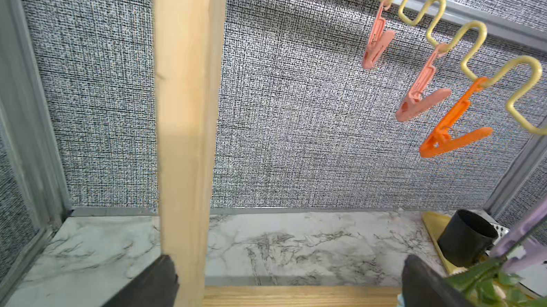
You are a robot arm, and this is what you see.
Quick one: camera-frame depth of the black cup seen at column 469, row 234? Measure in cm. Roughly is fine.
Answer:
The depth is 49 centimeters.
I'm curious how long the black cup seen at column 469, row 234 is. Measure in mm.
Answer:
Somewhere around 119 millimeters.
